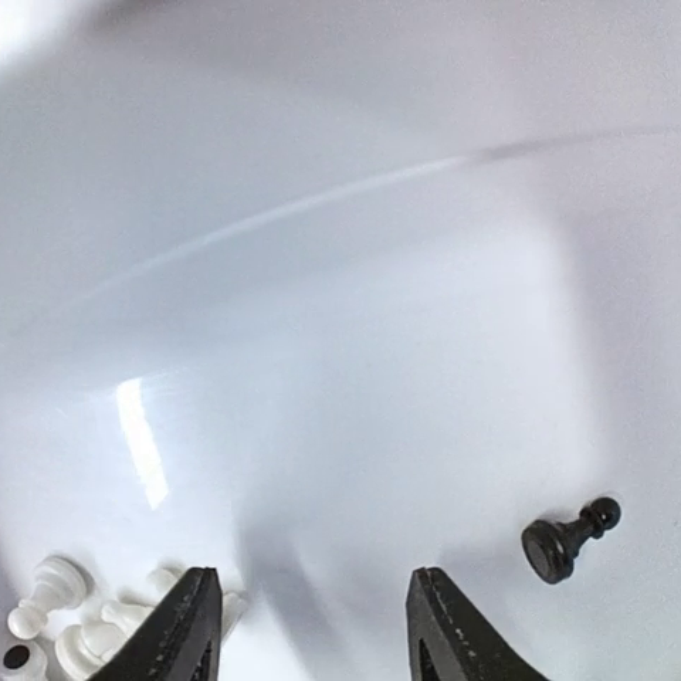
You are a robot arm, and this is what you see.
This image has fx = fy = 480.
does the gripper need to shift right to line up with the black pawn at (x=552, y=545)
yes
The gripper must shift which way to line up with the white pawn at (x=61, y=588), left or right?
left
How much higher or lower than the tool line is the black pawn at (x=552, y=545), as seen by the wrist camera in m?
up 0.010 m
